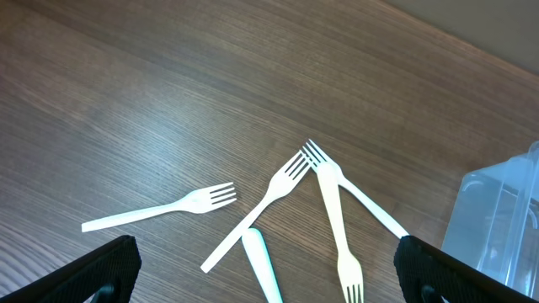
(1) If the angled fork at (206, 199) and the long fork at (287, 177) were packed in a box in reverse order from how the photo shows them, which side would the angled fork at (206, 199) be on, left or right?
Solution: right
(2) Because of the container at (491, 240), which side of the frame is the safe lane, right or left?
Solution: left
(3) When the gripper slides sideways to push the angled fork at (206, 199), which side of the gripper trails, right or left, from the camera's view?
Solution: right
